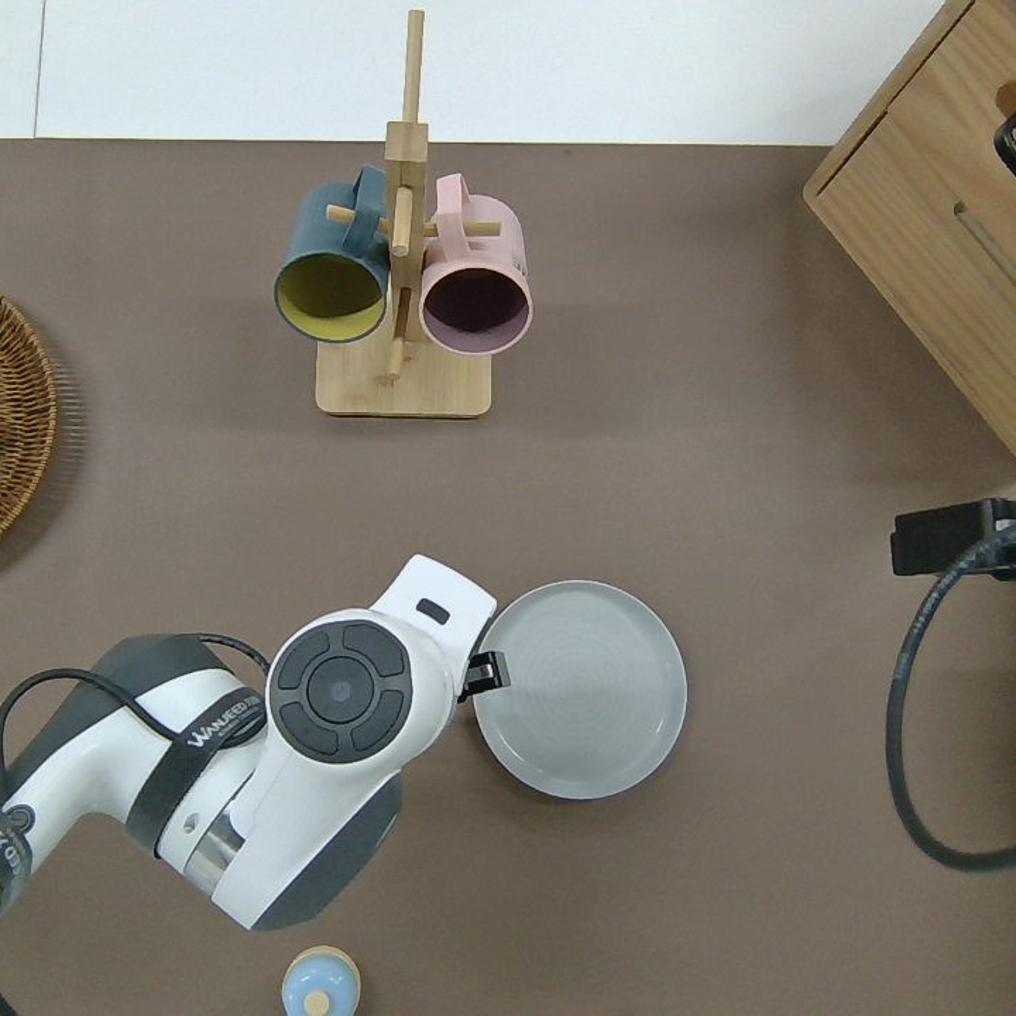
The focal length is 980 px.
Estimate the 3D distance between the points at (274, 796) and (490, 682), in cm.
25.6
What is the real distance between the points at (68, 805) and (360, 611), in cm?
17.0
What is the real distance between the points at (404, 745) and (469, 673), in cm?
23.2
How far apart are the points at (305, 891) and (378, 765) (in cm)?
7.9
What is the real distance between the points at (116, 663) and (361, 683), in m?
0.14
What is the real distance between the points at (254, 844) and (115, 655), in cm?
12.5
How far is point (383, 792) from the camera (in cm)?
50.0
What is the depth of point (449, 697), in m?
0.58
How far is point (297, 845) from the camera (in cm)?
47.7
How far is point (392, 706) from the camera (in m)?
0.46
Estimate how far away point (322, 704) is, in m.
0.46
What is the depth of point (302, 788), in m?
0.47
